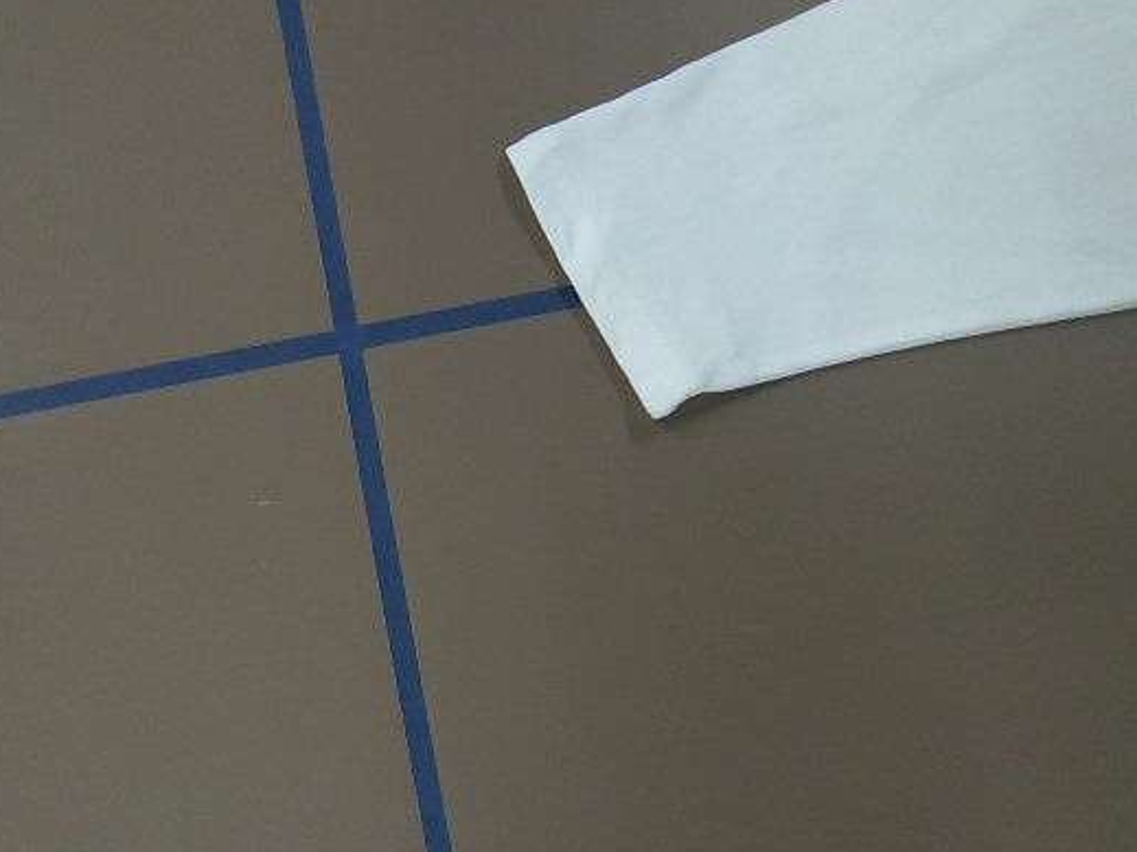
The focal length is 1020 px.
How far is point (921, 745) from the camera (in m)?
0.403
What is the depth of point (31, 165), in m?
0.429
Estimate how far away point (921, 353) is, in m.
0.413
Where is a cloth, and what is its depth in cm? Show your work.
Position in the image: (936, 158)
Opposite edges: (831, 2), (909, 344)
Size in the image = √((909 − 831)² + (344 − 2)²) = 351 px
True size ≈ 14.7 cm
Distance = focal length × true size ÷ size in the image = 1020 × 14.7 ÷ 351 = 42.7 cm
